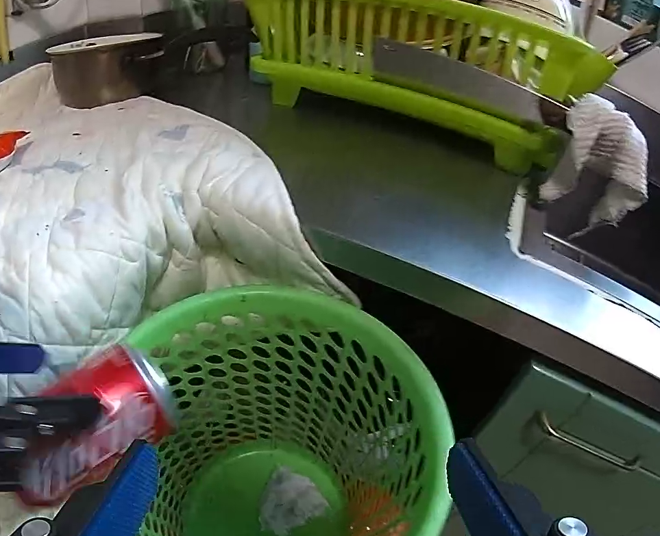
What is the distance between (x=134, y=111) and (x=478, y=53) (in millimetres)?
426

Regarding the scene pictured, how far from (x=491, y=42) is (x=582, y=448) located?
401 mm

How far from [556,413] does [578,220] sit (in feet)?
0.63

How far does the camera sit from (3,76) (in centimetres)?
50.9

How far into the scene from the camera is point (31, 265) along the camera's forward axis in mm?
260

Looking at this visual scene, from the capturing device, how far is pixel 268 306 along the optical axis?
352 mm

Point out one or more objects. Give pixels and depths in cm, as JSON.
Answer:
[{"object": "pot", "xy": [102, 68], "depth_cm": 48.6}, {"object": "quilted white cloth", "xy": [95, 223], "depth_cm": 29.9}, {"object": "lime dish rack", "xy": [393, 98], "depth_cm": 44.6}, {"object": "can", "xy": [109, 415], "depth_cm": 18.6}, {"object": "crumpled grey paper wad", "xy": [290, 500], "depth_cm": 43.3}, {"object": "steel counter", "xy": [404, 196], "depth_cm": 37.9}]

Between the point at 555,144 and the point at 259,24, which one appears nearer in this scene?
the point at 555,144

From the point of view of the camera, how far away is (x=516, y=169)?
1.472 ft

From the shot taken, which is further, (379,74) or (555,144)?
(379,74)

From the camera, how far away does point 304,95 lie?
1.863 ft

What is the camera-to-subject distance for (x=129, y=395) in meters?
0.20

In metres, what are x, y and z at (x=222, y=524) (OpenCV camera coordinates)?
(-0.120, 0.288, 0.402)

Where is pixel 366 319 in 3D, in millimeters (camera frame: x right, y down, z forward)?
(29, 41, 338)

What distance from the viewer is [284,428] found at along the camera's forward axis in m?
0.45

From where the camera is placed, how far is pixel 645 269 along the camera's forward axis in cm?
55.9

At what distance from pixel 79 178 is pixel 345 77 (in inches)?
12.13

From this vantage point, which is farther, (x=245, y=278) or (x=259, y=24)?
(x=259, y=24)
